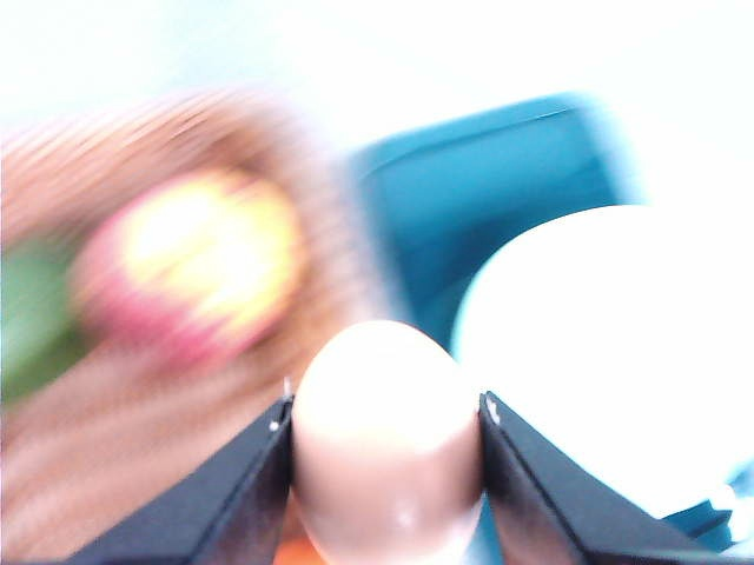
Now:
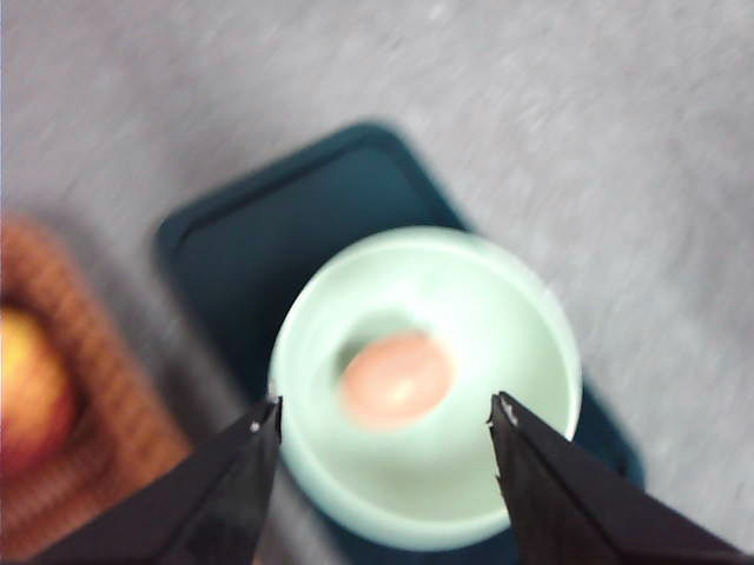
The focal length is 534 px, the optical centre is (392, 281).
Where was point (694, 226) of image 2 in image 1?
out of view
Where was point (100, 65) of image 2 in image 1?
out of view
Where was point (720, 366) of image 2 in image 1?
out of view
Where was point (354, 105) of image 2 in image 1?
[557, 81]
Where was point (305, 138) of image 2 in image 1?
[507, 102]
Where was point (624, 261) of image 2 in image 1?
out of view
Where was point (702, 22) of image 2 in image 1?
out of view
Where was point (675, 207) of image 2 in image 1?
out of view
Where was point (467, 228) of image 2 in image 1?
hidden
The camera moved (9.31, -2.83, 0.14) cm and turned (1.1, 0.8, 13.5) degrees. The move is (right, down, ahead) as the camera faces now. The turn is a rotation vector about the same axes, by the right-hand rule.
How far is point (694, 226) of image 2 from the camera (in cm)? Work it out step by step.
Match in image 1: out of view, so can't triangulate
Estimated depth ≈ 35.1 cm
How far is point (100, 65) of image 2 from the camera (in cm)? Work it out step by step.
Match in image 1: out of view, so can't triangulate
Estimated depth ≈ 33.2 cm
